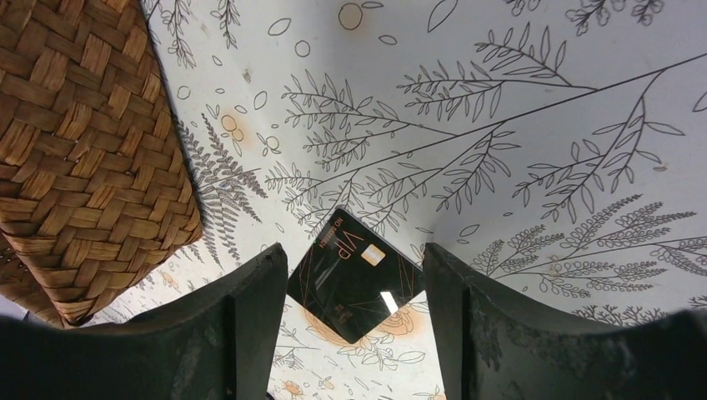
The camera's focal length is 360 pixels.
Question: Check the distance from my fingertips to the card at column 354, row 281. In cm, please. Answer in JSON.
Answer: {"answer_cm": 4.0}

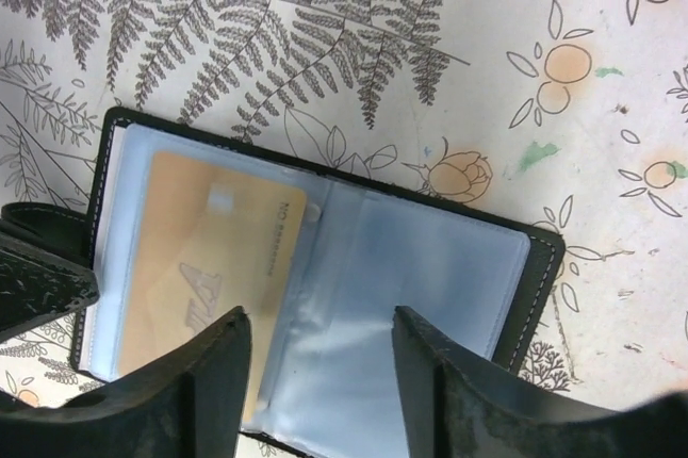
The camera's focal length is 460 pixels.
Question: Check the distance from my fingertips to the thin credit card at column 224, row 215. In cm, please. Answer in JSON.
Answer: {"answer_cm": 4.6}

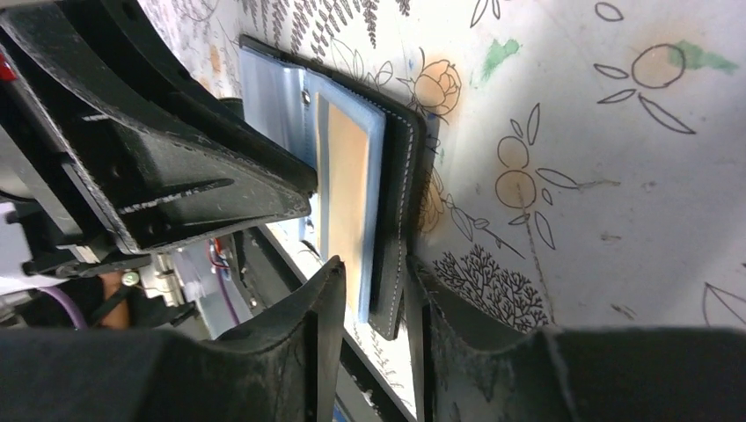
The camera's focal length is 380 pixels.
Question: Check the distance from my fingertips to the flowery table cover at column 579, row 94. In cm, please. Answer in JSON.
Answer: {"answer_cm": 9.2}

